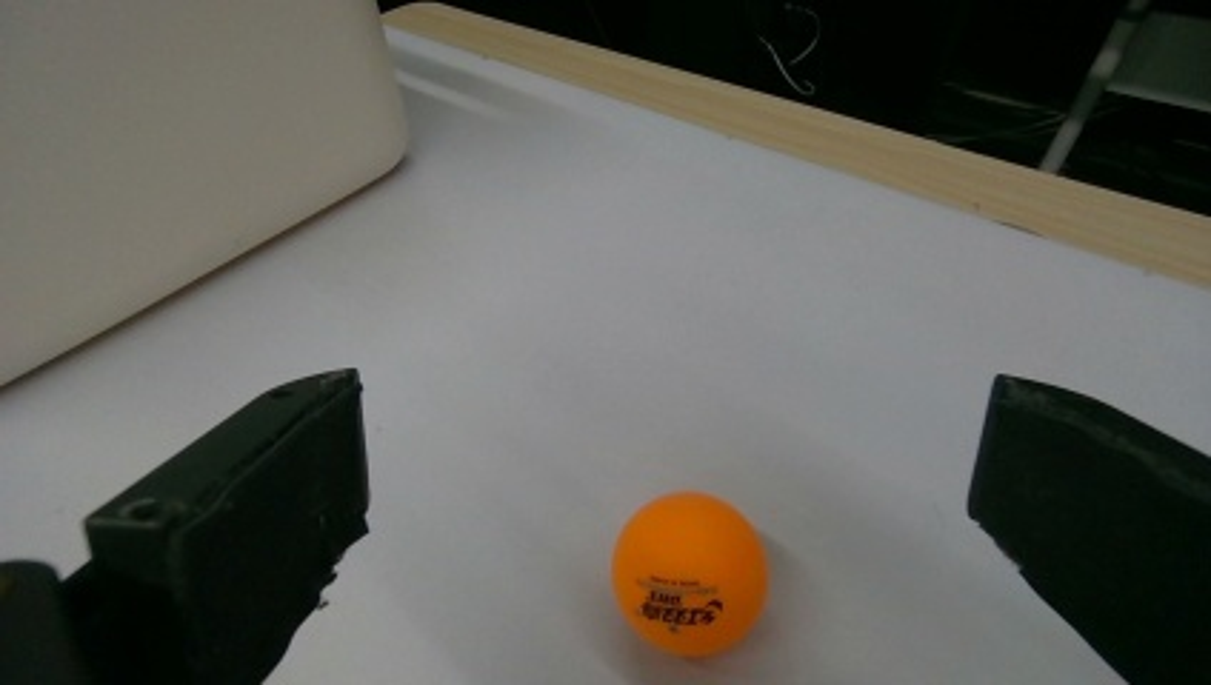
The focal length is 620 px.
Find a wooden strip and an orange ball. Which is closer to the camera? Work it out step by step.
Wooden strip: pixel (1138, 232), depth: about 30.5 cm
Orange ball: pixel (692, 577), depth: about 14.5 cm
Depths: 14.5 < 30.5
Closer: orange ball
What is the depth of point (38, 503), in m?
0.210
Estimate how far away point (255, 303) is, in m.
0.273
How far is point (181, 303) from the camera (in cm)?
27.6
